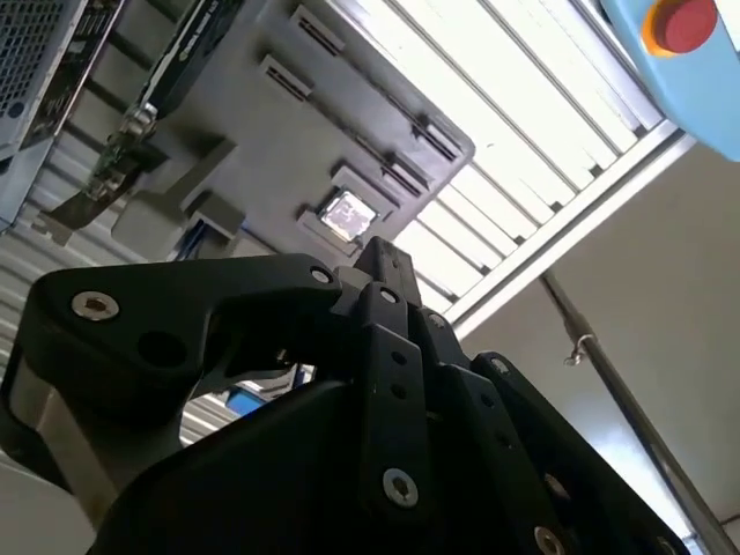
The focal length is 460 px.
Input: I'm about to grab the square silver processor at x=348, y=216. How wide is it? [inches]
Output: about 1.4in
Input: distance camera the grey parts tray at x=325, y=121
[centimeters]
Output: about 33.2cm
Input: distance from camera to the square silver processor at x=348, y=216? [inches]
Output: about 14.2in
